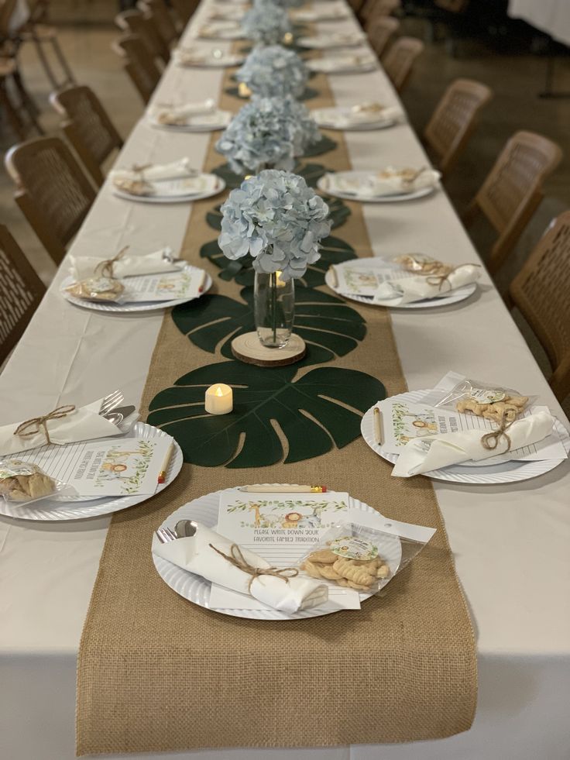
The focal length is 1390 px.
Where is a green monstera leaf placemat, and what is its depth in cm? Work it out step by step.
Pixel: (262, 410)
Edge pixels: (148, 421), (385, 396)
Size in the image = √((385 - 148)² + (421 - 396)²) = 238 px
Actual size ≈ 26.9 cm
Distance from the camera = focal length × actual size / size in the image = 1390 × 26.9 / 238 = 157.1 cm
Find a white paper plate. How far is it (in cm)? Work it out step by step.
Pixel: (201, 586)
Edge pixels: (152, 560), (401, 555)
Size in the image = √((401 - 152)² + (560 - 555)²) = 249 px
Actual size ≈ 23.1 cm
Distance from the camera = focal length × actual size / size in the image = 1390 × 23.1 / 249 = 129.0 cm
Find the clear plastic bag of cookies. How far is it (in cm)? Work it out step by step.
Pixel: (364, 553)
Edge pixels: (300, 569), (432, 534)
Size in the image = √((432 - 300)² + (569 - 534)²) = 137 px
Actual size ≈ 12.7 cm
Distance from the camera = focal length × actual size / size in the image = 1390 × 12.7 / 137 = 128.9 cm
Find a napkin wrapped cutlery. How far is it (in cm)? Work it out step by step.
Pixel: (236, 578)
Edge pixels: (157, 544), (323, 603)
Size in the image = √((323 - 157)² + (603 - 544)²) = 176 px
Actual size ≈ 16.0 cm
Distance from the camera = focal length × actual size / size in the image = 1390 × 16.0 / 176 = 126.4 cm
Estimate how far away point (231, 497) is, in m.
1.387
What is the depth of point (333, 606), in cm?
124.6
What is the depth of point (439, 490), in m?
1.438
